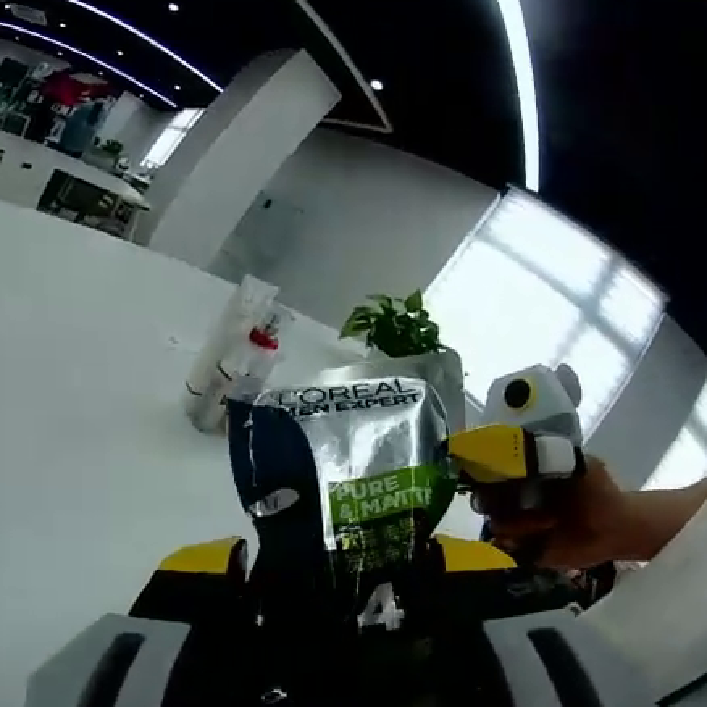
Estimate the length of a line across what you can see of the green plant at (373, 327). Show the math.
Actual size ≈ 36.5 cm
Edges: (340, 331), (433, 321)
Apparent size = sqrt((433 - 340)^2 + (331 - 321)^2) = 94 px
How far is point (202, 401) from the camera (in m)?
0.378
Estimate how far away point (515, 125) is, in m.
1.801
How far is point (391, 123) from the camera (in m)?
2.569
